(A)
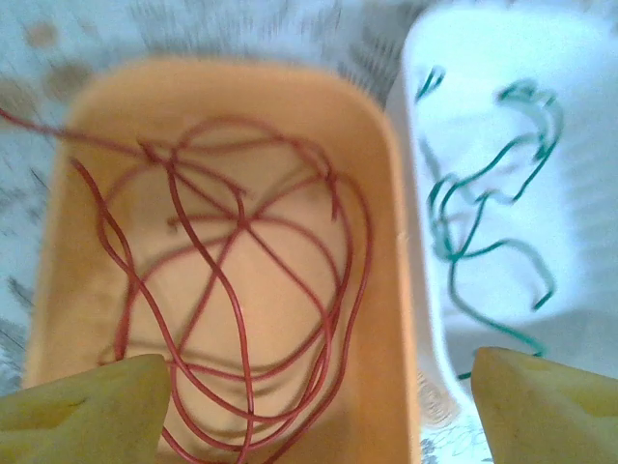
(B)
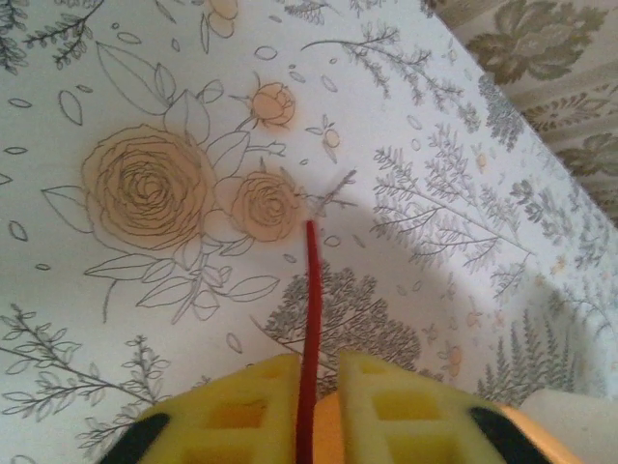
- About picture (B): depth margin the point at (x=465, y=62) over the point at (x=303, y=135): 7 centimetres
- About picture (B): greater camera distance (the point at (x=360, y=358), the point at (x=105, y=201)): the point at (x=105, y=201)
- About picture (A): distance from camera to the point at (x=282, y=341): 23 centimetres
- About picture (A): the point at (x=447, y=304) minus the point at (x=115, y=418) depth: 17 centimetres
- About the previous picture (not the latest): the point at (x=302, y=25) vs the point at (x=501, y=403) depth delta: 20 centimetres
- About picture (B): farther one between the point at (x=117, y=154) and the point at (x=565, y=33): the point at (x=565, y=33)
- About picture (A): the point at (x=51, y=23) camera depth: 25 centimetres
